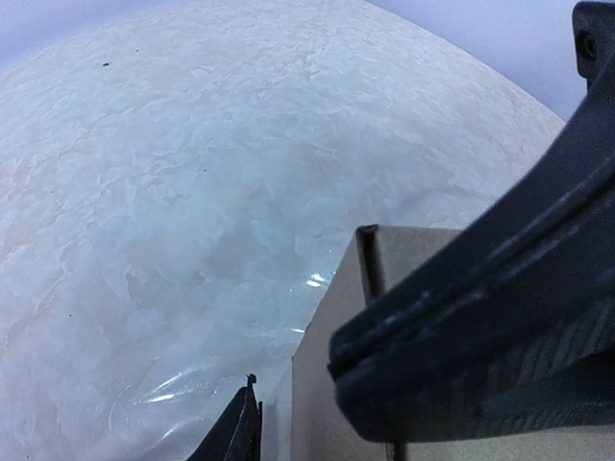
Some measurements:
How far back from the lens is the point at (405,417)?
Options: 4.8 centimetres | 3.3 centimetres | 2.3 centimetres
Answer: 3.3 centimetres
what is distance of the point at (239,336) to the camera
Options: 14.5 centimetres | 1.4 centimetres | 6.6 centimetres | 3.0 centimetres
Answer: 14.5 centimetres
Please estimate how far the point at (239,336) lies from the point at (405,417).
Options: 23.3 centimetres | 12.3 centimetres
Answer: 12.3 centimetres
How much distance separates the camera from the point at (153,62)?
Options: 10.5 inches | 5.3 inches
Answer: 10.5 inches
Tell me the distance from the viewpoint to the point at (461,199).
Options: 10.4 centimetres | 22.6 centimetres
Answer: 22.6 centimetres
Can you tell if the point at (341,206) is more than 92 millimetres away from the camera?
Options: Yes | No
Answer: Yes
